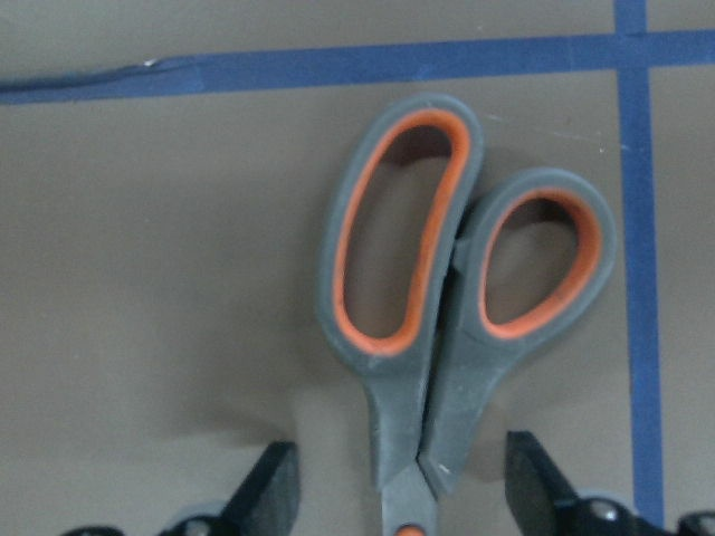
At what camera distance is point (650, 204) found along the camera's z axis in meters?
0.151

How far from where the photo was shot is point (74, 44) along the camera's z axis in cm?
13.0

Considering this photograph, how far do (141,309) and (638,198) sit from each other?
14.3cm

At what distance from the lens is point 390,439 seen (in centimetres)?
13.8

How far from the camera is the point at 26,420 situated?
13.5 centimetres

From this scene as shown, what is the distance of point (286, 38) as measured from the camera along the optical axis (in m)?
0.136

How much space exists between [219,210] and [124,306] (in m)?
0.035

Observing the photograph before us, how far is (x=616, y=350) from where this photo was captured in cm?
15.3

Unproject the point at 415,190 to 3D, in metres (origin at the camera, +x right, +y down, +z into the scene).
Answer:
(0.015, -0.022, 0.143)

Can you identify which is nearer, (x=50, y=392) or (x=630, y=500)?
(x=50, y=392)

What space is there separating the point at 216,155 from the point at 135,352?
0.056 meters

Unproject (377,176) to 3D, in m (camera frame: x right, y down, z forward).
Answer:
(0.005, -0.026, 0.142)

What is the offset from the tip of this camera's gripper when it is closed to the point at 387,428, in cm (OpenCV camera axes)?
(-0.5, -1.6, -2.2)

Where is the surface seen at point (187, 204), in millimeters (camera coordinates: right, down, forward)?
(-45, -17, 136)

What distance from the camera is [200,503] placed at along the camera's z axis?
5.59 inches

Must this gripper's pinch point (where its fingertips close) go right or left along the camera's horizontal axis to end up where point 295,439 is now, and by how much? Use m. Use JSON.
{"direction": "left", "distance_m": 0.030}

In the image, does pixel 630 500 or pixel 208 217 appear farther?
pixel 630 500

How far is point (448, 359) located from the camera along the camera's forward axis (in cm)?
13.8

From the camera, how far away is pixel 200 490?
142mm

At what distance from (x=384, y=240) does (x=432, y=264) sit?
1.6 cm

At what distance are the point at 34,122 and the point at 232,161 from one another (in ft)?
0.164

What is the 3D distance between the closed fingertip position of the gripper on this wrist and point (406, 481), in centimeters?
2.0

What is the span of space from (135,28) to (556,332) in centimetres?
13.5
